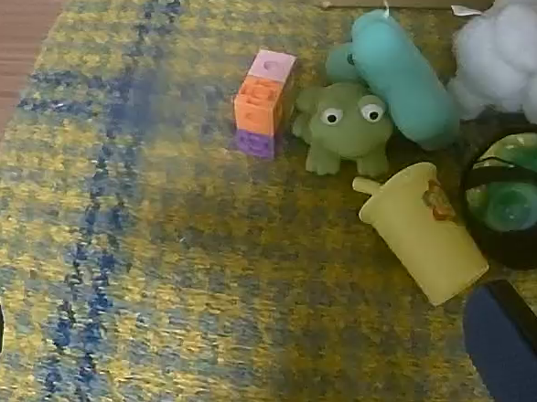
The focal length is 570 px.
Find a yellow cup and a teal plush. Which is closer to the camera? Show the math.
Yellow cup: at (413, 216), depth ≈ 22.8 cm
Teal plush: at (383, 55), depth ≈ 25.2 cm
Depths: 22.8 < 25.2
Answer: yellow cup
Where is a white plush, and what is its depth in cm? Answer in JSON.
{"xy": [525, 55], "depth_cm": 25.4}
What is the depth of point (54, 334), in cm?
24.1
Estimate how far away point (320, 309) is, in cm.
23.9
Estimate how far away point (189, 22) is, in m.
0.368
